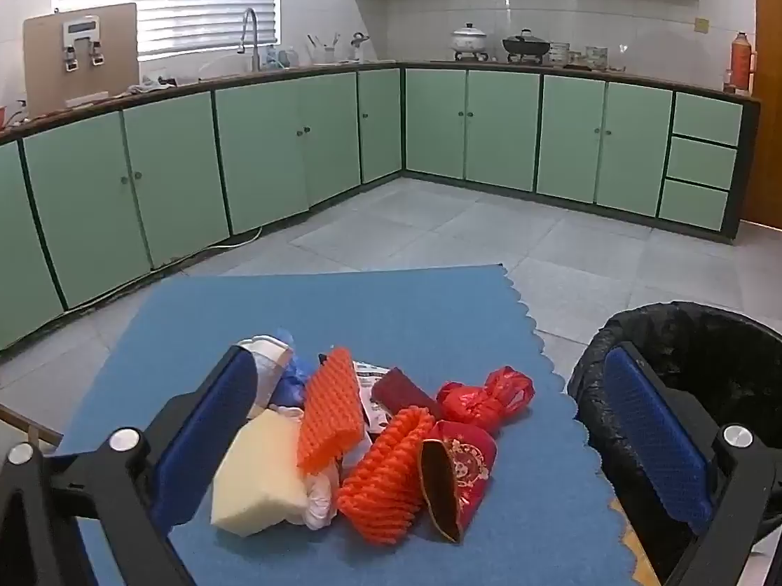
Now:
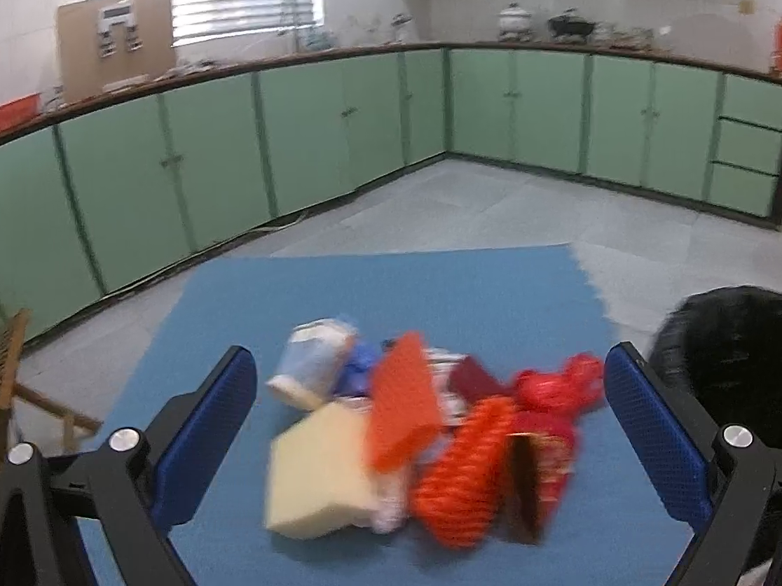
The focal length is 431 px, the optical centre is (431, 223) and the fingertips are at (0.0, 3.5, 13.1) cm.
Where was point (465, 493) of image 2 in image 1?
[383, 493]
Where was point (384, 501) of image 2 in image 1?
[313, 500]
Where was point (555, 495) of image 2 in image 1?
[471, 498]
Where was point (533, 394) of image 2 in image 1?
[456, 405]
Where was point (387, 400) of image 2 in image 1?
[314, 409]
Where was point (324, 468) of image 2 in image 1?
[260, 470]
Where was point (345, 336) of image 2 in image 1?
[282, 351]
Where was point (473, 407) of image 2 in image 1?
[394, 416]
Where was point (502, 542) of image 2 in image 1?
[422, 539]
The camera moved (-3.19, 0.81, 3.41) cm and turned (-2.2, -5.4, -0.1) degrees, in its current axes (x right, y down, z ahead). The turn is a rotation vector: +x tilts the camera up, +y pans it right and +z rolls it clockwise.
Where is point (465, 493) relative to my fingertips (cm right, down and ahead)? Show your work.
In image 1: (383, 493)
Lens distortion: too large to triangulate
Estimated depth ≈ 23.1 cm
Right of the camera ≈ 2.2 cm
Down from the camera ≈ 17.0 cm
Offset = (right, down, depth) - fingertips = (2.2, 17.0, 23.1) - (0.0, 3.5, 13.1) = (2.2, 13.5, 10.0) cm
Would closing now pinch that exact spot? no
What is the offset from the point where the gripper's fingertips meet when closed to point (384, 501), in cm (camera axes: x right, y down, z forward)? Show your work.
In image 1: (313, 500)
Lens distortion: too large to triangulate
Estimated depth ≈ 25.0 cm
Right of the camera ≈ -3.2 cm
Down from the camera ≈ 19.2 cm
Offset = (right, down, depth) - fingertips = (-3.2, 19.2, 25.0) - (0.0, 3.5, 13.1) = (-3.2, 15.7, 11.9) cm
Would closing now pinch that exact spot? no
